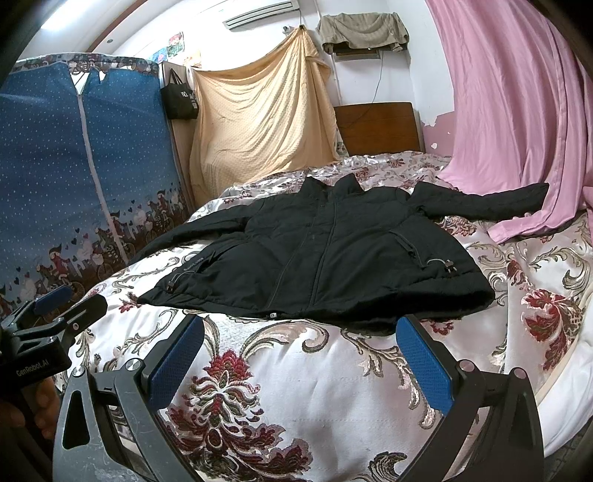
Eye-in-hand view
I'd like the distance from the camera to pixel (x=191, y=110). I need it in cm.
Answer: 139.4
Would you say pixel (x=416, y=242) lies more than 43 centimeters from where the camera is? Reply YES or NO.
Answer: NO
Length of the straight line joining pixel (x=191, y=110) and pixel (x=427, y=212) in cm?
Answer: 176.2
